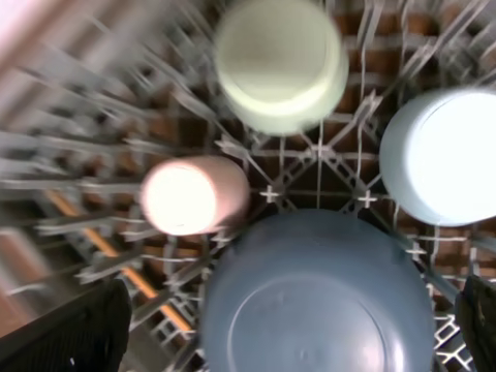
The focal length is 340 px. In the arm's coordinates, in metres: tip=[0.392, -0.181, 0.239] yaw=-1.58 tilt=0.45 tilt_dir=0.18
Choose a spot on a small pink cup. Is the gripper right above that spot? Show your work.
Small pink cup: pixel (195, 187)
Spot straight below the gripper: (308, 232)
Error right in the image: about -0.082 m
Error up in the image: about 0.034 m
Image right, in the arm's axes = (cos(yaw), sin(yaw)) = (cos(-1.58), sin(-1.58)) = (-0.009, -1.000)
Image up, in the arm's axes = (-sin(yaw), cos(yaw)) = (1.000, -0.009)
Move = error right * image right + error up * image up = -0.082 * (-0.009, -1.000) + 0.034 * (1.000, -0.009) = (0.035, 0.082) m
New position = tip + move = (0.392, -0.181) + (0.035, 0.082) = (0.427, -0.099) m
Distance to move = sqrt(0.035^2 + 0.082^2) = 0.089 m
Lined up (within 0.02 m)? 0.089 >= 0.02, so no
